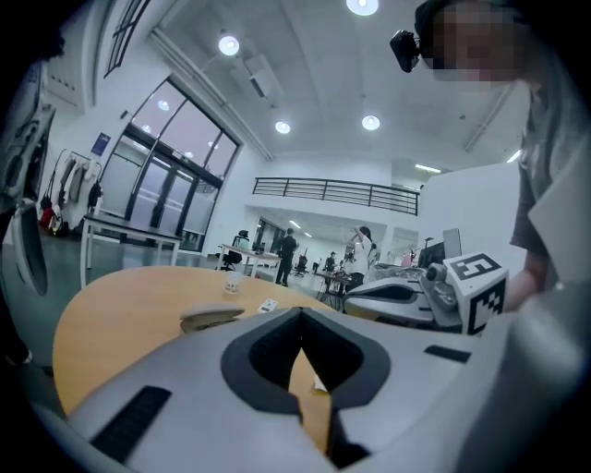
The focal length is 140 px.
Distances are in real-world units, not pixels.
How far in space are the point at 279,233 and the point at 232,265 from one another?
115.55 inches

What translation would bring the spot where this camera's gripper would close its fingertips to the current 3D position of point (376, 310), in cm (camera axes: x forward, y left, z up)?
(1.6, -7.4, -2.4)

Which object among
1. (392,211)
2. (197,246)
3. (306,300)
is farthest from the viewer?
(197,246)

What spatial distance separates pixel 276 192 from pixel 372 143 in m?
3.86

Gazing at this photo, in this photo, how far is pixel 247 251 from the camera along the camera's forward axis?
96.70 inches

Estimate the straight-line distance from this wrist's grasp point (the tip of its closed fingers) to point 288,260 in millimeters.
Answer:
3459

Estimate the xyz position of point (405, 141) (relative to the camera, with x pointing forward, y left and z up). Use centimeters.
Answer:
(334.6, -351.3, 314.7)

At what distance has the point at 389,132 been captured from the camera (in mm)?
3342

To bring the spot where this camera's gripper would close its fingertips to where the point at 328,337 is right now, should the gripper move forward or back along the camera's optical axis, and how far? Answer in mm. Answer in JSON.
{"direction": "back", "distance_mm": 37}

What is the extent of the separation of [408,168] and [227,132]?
6.72 meters

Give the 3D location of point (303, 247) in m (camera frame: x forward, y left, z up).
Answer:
(5.910, -0.217, -0.395)

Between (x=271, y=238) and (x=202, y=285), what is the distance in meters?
5.47

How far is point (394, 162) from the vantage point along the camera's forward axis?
13.495 feet

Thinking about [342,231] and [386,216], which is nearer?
[386,216]

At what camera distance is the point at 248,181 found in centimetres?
519.6

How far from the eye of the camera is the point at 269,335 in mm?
68

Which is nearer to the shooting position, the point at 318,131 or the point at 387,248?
the point at 387,248

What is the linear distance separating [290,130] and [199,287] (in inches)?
224.29

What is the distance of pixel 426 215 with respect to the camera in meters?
2.96

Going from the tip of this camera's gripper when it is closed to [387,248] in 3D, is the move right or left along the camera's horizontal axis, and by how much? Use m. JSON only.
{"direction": "right", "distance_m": 2.422}

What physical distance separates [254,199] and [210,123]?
315.6 cm

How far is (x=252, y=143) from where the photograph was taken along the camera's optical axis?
4801 mm

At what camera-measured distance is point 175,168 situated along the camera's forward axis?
2.96 m

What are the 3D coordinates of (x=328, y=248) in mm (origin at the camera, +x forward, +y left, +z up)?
(5570, -1216, -451)

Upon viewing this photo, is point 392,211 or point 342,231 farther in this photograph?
point 342,231

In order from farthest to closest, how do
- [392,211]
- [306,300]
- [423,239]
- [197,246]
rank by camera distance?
1. [197,246]
2. [392,211]
3. [423,239]
4. [306,300]

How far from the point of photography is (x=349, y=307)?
0.15m
